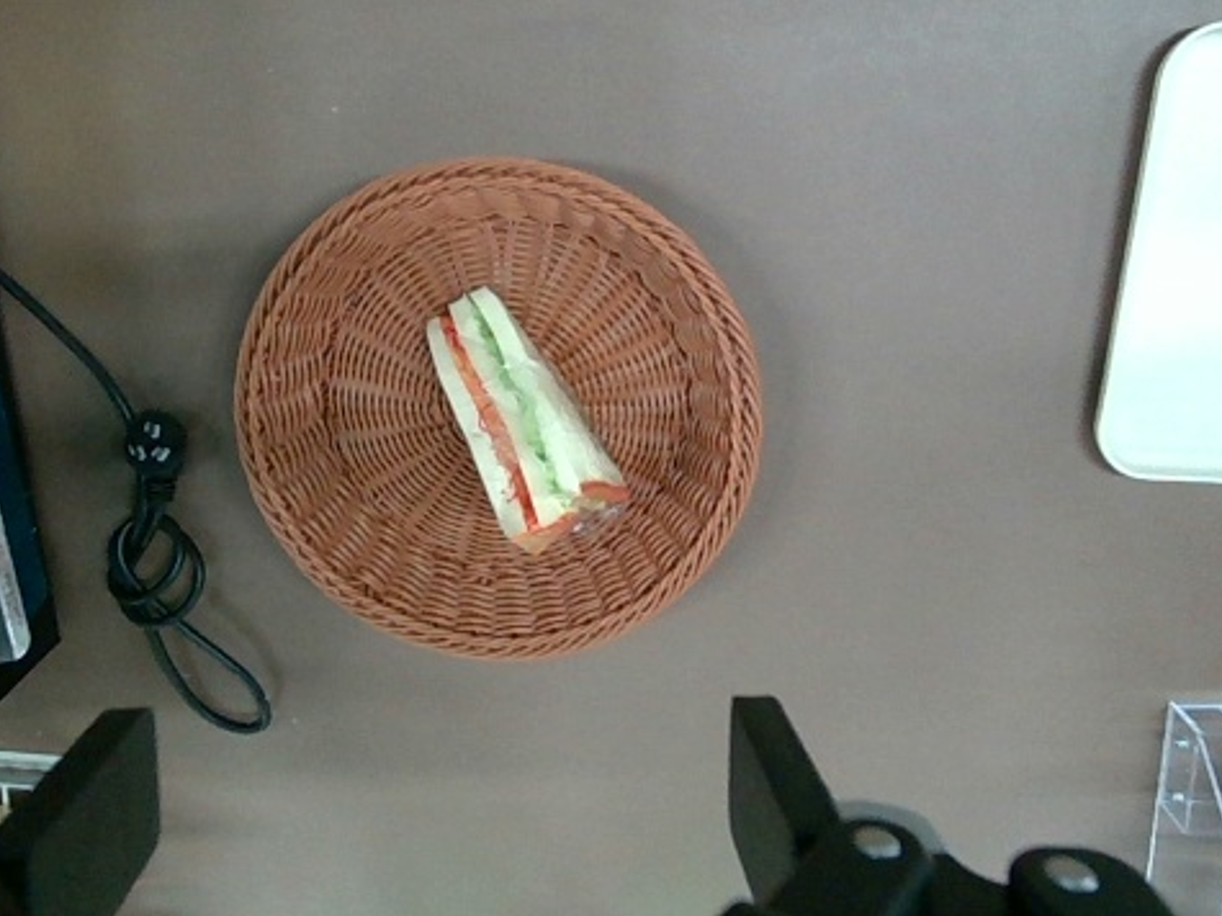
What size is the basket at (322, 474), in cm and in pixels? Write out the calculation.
Actual size ≈ 29.2 cm
Edge pixels: (235, 409), (760, 409)
Apparent size = 760 − 235 = 525 px
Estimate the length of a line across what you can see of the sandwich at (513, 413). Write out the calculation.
Actual size ≈ 5.9 cm
Edge pixels: (465, 438), (564, 389)
Apparent size = √((564 − 465)² + (438 − 389)²) = 110 px
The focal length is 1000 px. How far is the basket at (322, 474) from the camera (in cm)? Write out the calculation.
Distance = focal length × actual size / apparent size = 1000 × 29.2 / 525 = 55.6 cm
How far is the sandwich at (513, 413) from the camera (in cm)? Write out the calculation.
Distance = focal length × actual size / apparent size = 1000 × 5.9 / 110 = 53.6 cm
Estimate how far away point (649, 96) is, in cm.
56.6
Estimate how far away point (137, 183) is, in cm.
58.6
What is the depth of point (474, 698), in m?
0.658
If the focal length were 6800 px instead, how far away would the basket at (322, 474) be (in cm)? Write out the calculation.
Distance = focal length × actual size / apparent size = 6800 × 29.2 / 525 = 378.2 cm
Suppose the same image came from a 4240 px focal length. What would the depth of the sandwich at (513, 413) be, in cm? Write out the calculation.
Distance = focal length × actual size / apparent size = 4240 × 5.9 / 110 = 227.4 cm
